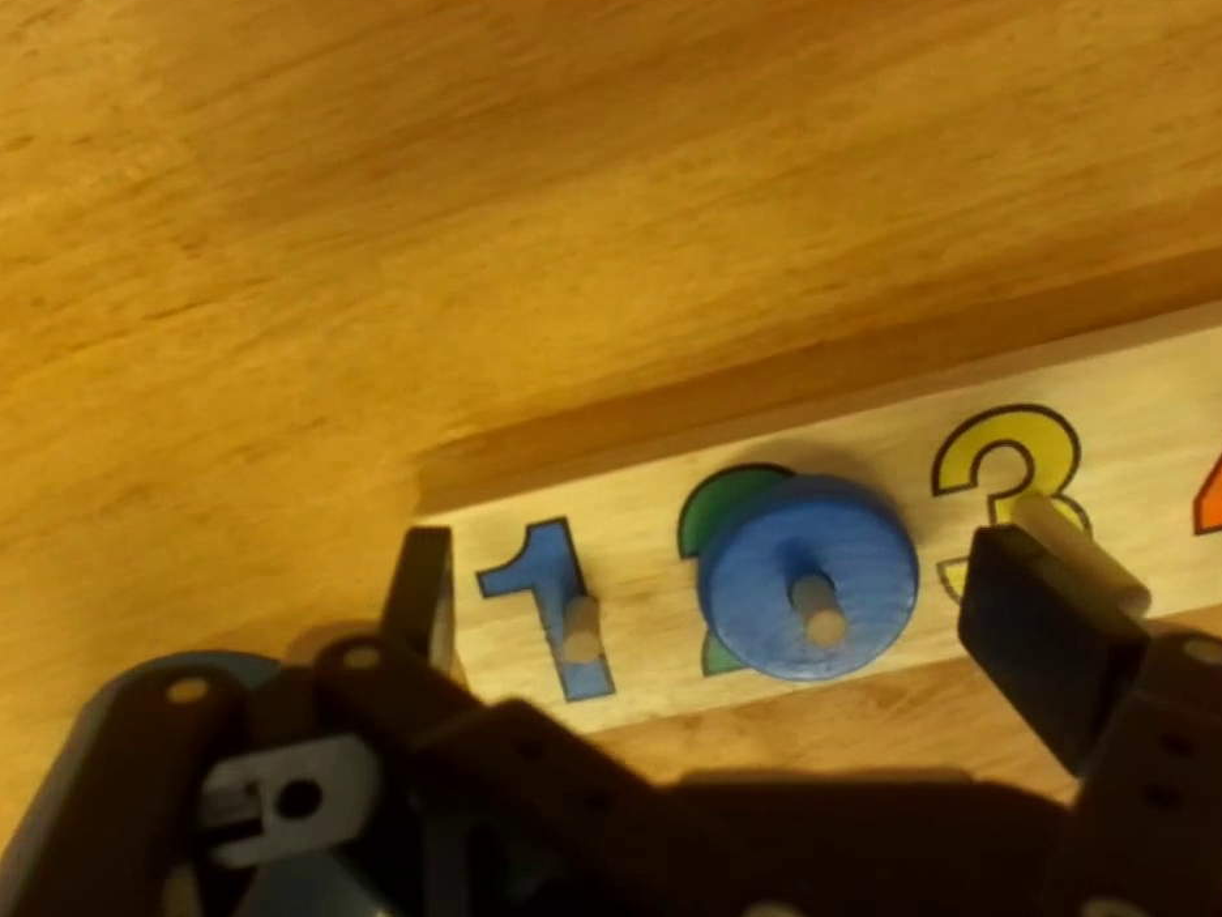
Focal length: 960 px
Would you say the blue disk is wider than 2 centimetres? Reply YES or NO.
YES.
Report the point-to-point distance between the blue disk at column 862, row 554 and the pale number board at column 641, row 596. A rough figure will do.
Approx. 4 centimetres.
